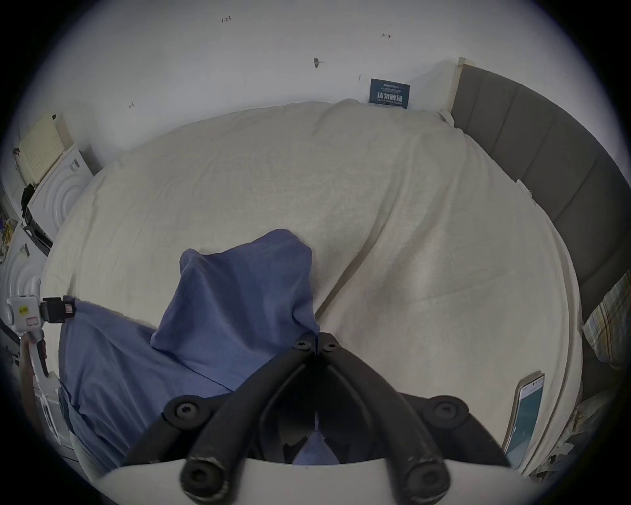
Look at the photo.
Prompt: If you stretched a string from the surface at [219, 326] straight to the surface at [458, 313], how long would it be?
1) 45.0 inches
2) 9.4 inches
3) 20.5 inches
4) 4.3 inches
Response: 2

Prompt: How far is the surface at [155, 272] from me, looking through this camera?
1) 7.5 inches
2) 11.4 inches
Response: 1

Prompt: Given the surface at [477, 228] and the surface at [448, 375], return the one closer to the camera.
1) the surface at [448, 375]
2) the surface at [477, 228]
Response: 1

